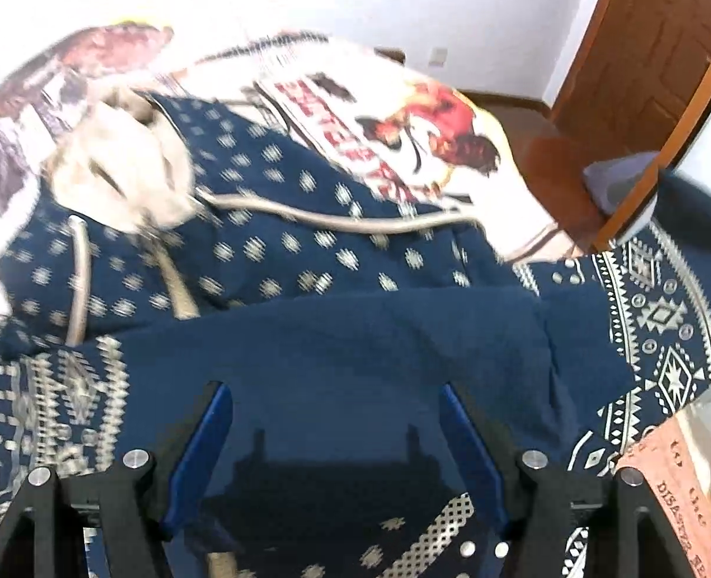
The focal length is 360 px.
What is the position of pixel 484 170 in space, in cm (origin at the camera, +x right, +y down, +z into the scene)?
(13.4, -12.2, 34.3)

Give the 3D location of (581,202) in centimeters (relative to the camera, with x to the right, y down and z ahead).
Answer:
(103.5, -39.5, 138.3)

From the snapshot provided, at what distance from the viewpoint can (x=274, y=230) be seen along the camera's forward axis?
0.679 feet

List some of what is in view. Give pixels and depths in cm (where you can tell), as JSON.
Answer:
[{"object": "beige-lined hood", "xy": [123, 173], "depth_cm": 19.9}, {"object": "large navy hooded garment", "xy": [311, 279], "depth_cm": 21.4}, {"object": "bed", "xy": [393, 109], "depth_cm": 36.6}, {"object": "wooden door", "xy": [670, 20]}]

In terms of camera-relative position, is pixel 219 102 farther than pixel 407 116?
No

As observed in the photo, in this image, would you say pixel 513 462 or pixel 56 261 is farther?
pixel 56 261

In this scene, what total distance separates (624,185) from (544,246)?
56.42 inches

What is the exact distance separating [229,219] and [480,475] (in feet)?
0.60

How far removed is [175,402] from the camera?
0.608 ft

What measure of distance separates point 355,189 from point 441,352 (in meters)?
0.12

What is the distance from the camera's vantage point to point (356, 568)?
0.14 m

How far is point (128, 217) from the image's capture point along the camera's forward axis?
8.12 inches

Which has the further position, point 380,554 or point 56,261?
point 56,261

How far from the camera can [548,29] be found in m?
1.36

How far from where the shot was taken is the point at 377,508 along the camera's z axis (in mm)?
159

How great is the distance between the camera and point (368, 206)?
0.745 feet

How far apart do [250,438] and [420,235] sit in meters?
0.16

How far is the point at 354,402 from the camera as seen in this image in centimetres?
18.9
